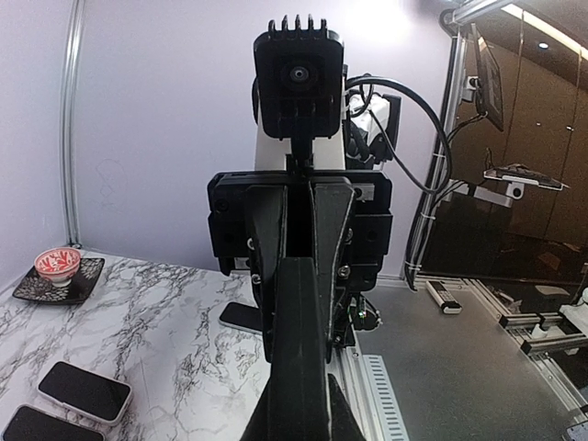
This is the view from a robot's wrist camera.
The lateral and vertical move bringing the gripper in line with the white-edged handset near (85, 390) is 310 millimeters left and 266 millimeters down.
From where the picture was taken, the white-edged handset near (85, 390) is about 331 millimeters away.
